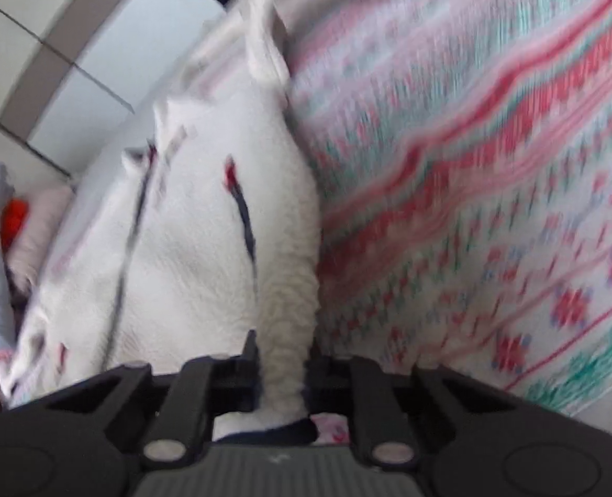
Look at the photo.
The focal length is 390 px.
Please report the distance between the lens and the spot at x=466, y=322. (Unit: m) 0.149 meters
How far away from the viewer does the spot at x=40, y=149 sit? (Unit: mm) 2224 millimeters
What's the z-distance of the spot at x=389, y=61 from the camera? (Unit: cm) 30.0 centimeters
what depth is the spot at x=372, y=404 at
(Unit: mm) 74 millimeters
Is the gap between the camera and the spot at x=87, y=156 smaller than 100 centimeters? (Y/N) N
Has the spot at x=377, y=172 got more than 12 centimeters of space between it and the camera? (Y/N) Y
